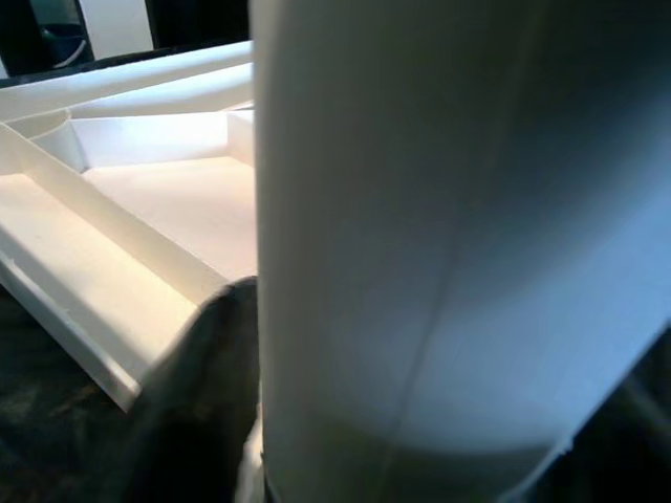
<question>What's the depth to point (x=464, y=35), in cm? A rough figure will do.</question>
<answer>Looks like 4 centimeters.</answer>
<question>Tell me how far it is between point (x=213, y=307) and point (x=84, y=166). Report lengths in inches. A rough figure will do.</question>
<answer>It's about 9 inches.</answer>
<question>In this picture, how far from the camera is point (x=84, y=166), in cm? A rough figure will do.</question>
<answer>25 centimeters, roughly.</answer>
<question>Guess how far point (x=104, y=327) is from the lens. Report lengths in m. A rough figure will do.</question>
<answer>About 0.15 meters from the camera.</answer>
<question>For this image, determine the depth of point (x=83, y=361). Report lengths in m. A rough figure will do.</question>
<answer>Around 0.14 meters.</answer>
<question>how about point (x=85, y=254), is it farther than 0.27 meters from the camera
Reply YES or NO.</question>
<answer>NO</answer>
